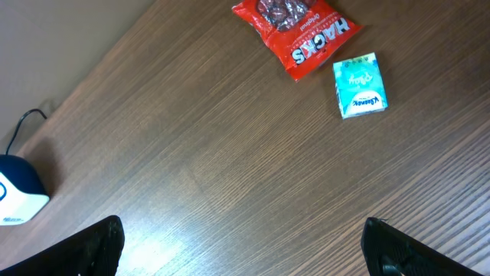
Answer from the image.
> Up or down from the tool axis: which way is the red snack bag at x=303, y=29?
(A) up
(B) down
A
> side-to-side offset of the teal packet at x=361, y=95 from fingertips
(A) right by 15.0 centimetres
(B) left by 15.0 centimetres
A
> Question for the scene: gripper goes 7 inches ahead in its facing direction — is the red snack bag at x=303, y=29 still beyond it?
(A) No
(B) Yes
B
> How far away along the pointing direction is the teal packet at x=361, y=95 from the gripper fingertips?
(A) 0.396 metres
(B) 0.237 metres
B
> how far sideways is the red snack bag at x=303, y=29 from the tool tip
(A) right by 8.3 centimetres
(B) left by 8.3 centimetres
A
